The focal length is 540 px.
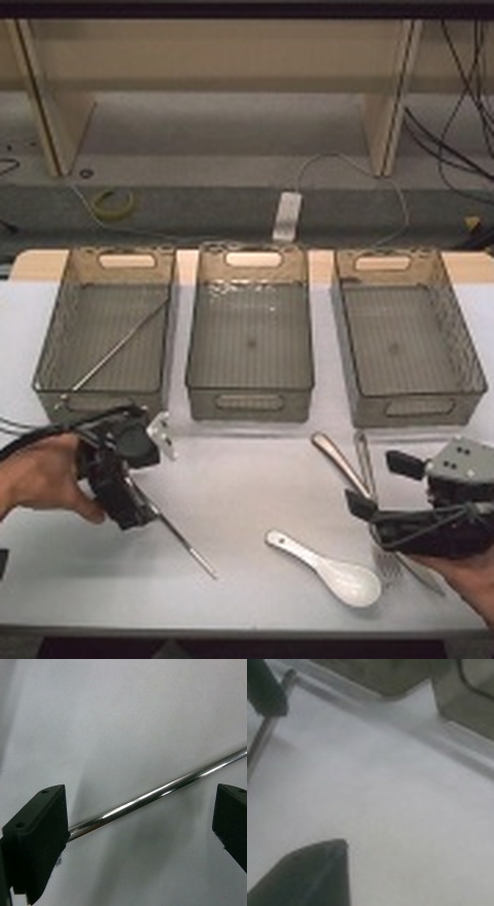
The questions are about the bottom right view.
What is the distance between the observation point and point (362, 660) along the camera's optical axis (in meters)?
0.36

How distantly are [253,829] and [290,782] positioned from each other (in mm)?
39

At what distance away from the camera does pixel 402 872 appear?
25.1cm

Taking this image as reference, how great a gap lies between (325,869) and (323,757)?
0.25 m

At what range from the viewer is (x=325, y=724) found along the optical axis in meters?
0.36

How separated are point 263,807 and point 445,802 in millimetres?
102

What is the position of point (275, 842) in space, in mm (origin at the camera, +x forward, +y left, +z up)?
(289, 47, -31)

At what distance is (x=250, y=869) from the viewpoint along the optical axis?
0.909 ft

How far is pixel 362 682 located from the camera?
0.38 meters

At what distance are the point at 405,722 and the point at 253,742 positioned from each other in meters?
0.10

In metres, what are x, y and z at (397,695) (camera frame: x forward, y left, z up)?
(0.368, -0.019, 0.057)

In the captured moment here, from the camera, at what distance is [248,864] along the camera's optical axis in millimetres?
281

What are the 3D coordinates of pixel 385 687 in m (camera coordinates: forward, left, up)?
(0.365, -0.011, 0.061)

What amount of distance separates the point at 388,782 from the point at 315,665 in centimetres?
15.9

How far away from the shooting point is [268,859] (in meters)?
0.28

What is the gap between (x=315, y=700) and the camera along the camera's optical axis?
39.2cm

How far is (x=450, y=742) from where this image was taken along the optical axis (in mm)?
319

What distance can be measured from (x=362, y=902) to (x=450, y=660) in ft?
0.46
